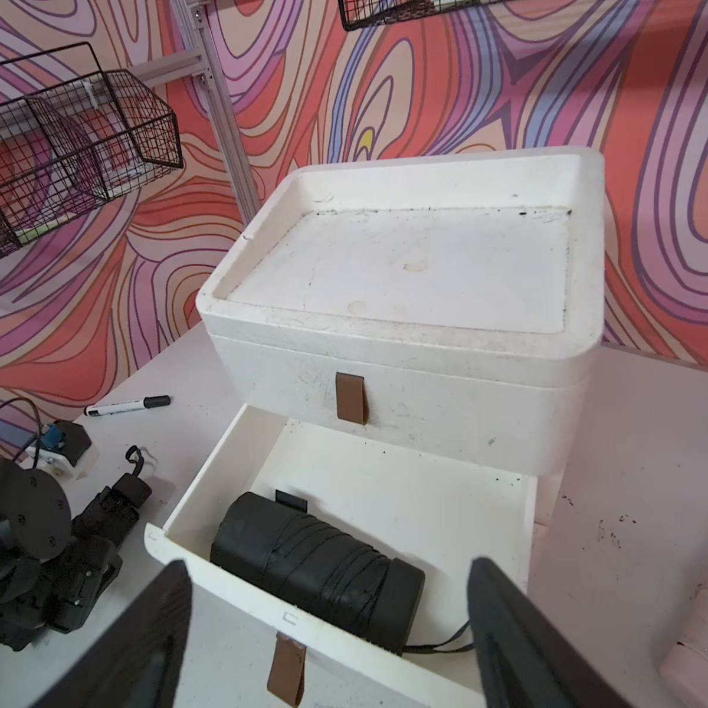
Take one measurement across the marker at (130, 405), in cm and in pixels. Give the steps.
Real size ≈ 14.4 cm
Opposite edges: (84, 412), (170, 399)
Size in the image = √((170 − 84)² + (412 − 399)²) = 87 px
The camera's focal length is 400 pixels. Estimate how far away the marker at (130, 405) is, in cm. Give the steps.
Distance from the camera = focal length × real size / size in the image = 400 × 14.4 / 87 = 66.2 cm
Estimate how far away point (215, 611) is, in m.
0.388
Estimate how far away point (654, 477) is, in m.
0.396
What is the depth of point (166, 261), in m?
0.767
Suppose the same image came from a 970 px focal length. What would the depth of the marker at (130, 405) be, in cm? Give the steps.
Distance from the camera = focal length × real size / size in the image = 970 × 14.4 / 87 = 160.6 cm
